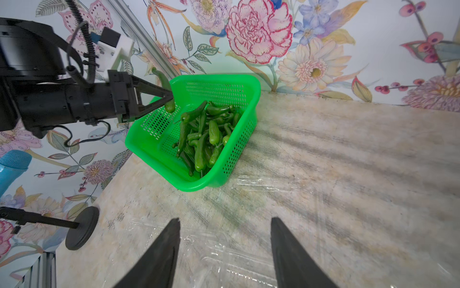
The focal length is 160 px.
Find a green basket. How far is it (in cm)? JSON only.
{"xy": [152, 136], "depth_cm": 52.9}
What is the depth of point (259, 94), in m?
0.311
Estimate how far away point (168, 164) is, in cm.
45.8
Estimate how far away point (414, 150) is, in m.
0.239
